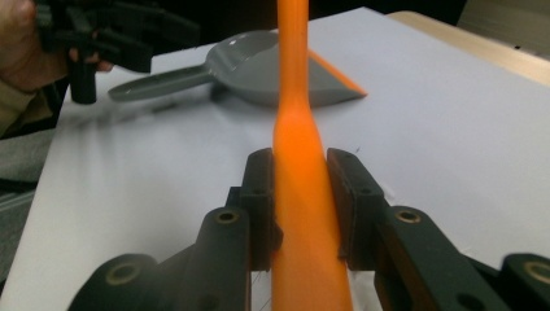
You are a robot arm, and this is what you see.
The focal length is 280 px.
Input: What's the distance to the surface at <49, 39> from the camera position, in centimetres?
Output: About 19.6 centimetres
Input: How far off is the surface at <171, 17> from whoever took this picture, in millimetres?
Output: About 277 millimetres
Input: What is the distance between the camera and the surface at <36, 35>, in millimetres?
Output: About 239 millimetres
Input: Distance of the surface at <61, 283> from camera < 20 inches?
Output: Yes
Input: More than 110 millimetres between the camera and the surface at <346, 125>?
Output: Yes
